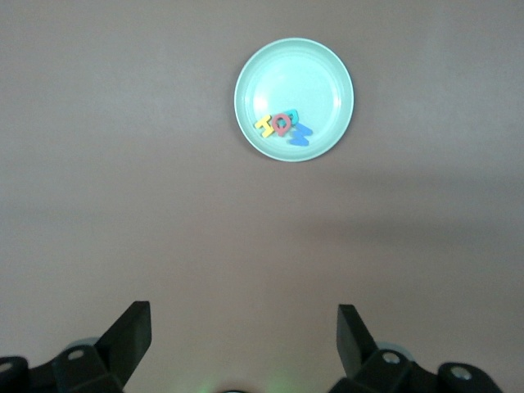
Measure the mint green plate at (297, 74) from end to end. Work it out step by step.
Physical span ≈ 19.9 cm
Endpoints: (293, 38), (293, 160)
Span in pixels = 160 - 38 = 122 px
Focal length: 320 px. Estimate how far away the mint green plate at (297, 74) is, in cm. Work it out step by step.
Distance = focal length * physical span / span in pixels = 320 * 19.9 / 122 = 52.2 cm
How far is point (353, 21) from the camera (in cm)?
52.5
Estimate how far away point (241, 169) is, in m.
0.583
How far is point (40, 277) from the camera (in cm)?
64.3
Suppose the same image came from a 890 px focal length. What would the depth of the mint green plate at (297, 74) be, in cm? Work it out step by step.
Distance = focal length * physical span / span in pixels = 890 * 19.9 / 122 = 145.2 cm
